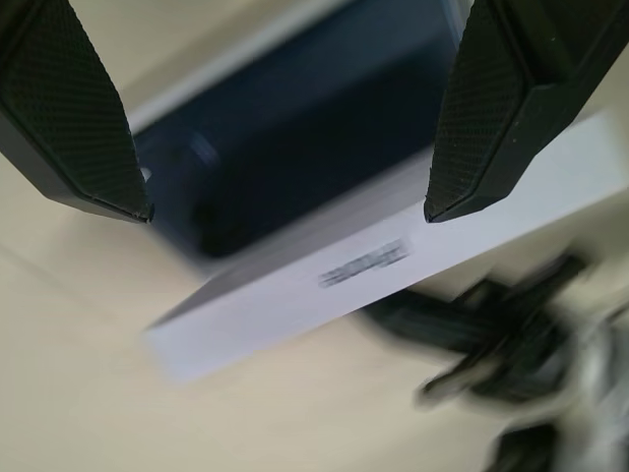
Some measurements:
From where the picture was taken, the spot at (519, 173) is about 7 cm away.
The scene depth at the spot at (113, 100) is 8 cm.
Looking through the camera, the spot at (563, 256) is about 18 cm away.
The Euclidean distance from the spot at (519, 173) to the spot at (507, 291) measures 15 cm.
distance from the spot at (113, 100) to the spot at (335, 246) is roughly 8 cm
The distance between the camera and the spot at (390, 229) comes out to 13 cm.
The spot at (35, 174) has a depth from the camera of 7 cm.
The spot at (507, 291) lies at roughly 20 cm from the camera.
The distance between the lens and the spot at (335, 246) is 13 cm.
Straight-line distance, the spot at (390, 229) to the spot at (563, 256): 10 cm.
